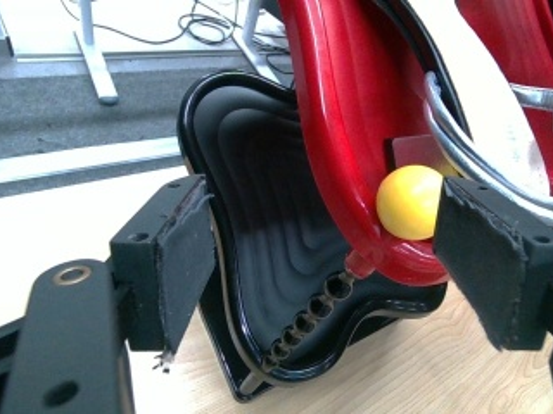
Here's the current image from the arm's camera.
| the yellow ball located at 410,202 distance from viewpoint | 144 millimeters |
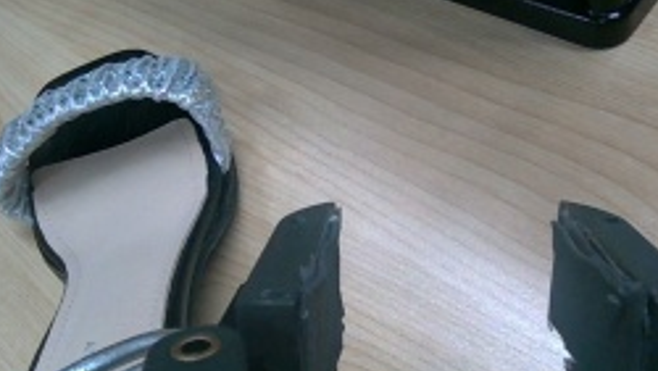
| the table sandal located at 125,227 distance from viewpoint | 221 millimeters |
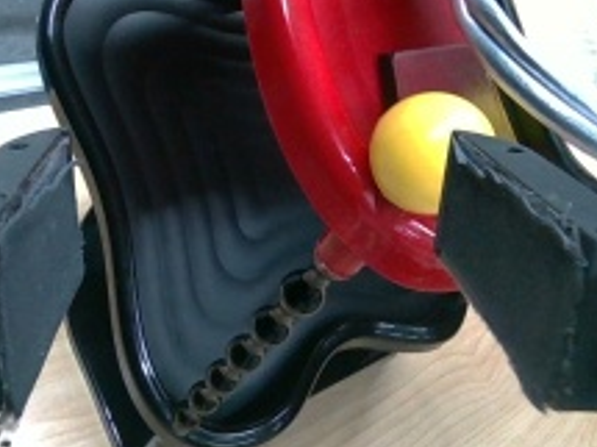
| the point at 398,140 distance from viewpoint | 152 millimeters |
